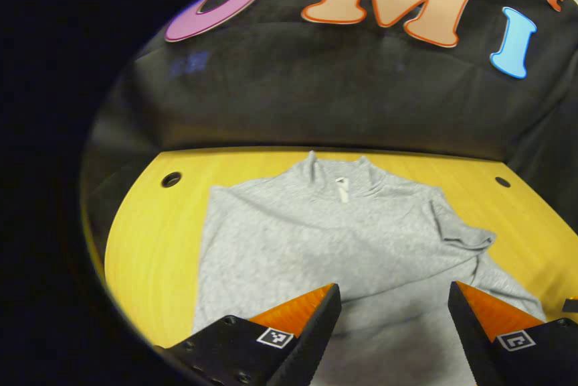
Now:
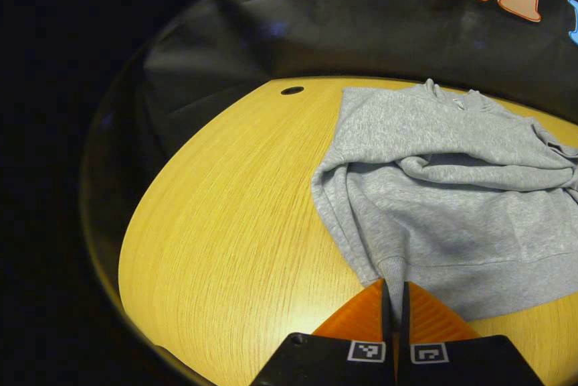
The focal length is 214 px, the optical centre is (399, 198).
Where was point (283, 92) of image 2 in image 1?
[164, 180]
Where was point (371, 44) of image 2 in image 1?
[247, 109]
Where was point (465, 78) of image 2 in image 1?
[356, 138]
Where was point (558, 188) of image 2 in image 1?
hidden
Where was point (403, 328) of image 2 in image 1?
on the gripper
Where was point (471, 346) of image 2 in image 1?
on the gripper
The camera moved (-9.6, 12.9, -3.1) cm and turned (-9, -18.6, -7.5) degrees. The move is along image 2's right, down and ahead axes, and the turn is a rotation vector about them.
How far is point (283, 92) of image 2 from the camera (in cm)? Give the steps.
Same point in image 1: (164, 180)
Lens distortion: too large to triangulate
Estimated depth ≈ 38.1 cm
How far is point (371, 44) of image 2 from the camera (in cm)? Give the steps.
Same point in image 1: (247, 109)
Lens distortion: too large to triangulate
Estimated depth ≈ 37.8 cm
